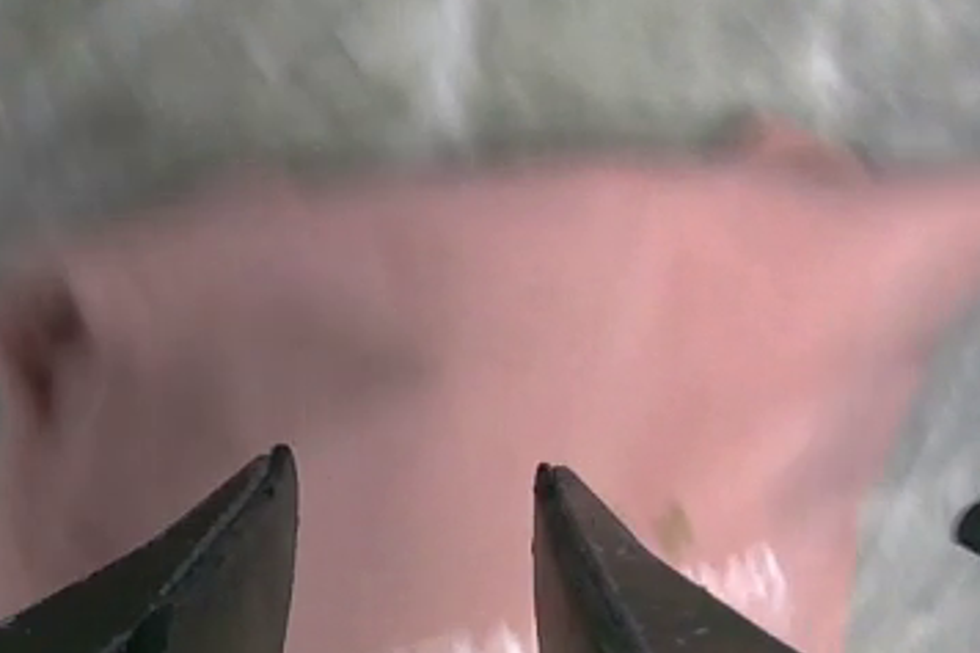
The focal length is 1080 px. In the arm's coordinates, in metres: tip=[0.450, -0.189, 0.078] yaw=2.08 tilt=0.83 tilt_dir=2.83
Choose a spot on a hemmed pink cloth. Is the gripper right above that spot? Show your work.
Hemmed pink cloth: at (708, 334)
Spot straight below the gripper: (269, 394)
Error right in the image ~ 0.096 m
Error up in the image ~ -0.006 m, ignoring height (the point only appears above the landing spot because of the viewpoint)
Image right, in the arm's axes = (cos(yaw), sin(yaw)) = (cos(2.08), sin(2.08)) = (-0.487, 0.873)
Image up, in the arm's axes = (-sin(yaw), cos(yaw)) = (-0.873, -0.487)
Move = error right * image right + error up * image up = 0.096 * (-0.487, 0.873) + (-0.006) * (-0.873, -0.487) = (-0.042, 0.087) m
New position = tip + move = (0.450, -0.189) + (-0.042, 0.087) = (0.408, -0.102) m
Distance to move = sqrt((-0.042)**2 + 0.087**2) = 0.097 m
Lined up (within 0.02 m)? 0.097 >= 0.02, so no
